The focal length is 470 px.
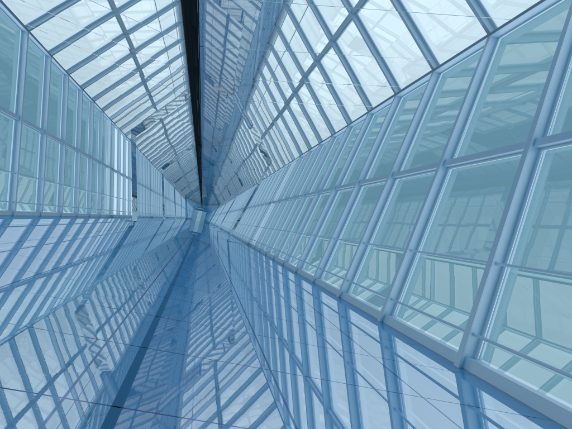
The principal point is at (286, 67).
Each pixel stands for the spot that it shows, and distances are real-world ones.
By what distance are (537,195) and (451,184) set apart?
1087 cm

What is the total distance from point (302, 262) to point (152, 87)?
19.6 ft

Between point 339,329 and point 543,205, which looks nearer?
point 339,329

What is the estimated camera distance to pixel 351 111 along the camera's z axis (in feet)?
43.8

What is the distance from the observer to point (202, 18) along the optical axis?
23.3ft

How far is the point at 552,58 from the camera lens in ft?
152

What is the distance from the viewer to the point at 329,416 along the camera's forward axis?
2.36m

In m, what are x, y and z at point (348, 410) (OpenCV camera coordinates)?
(0.33, 1.82, 2.50)

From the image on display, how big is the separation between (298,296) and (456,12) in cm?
476

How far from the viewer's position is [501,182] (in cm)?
3829

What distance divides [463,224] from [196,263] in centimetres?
3005

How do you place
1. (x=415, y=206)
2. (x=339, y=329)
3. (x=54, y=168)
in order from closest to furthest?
(x=339, y=329) < (x=54, y=168) < (x=415, y=206)

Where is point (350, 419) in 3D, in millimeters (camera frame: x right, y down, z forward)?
(324, 1771, 2375)

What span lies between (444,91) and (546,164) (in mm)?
11971

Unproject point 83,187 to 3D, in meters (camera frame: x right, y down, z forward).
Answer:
(-13.08, 7.80, 30.54)

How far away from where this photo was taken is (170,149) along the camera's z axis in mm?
25205

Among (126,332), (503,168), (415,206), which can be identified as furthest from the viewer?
(503,168)

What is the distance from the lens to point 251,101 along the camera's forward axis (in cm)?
1216

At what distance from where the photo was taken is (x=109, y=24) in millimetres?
9050

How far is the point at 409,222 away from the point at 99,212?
59.9ft

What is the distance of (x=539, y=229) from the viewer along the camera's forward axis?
127ft

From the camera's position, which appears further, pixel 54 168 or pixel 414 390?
pixel 54 168

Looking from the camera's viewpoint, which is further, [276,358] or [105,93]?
[105,93]
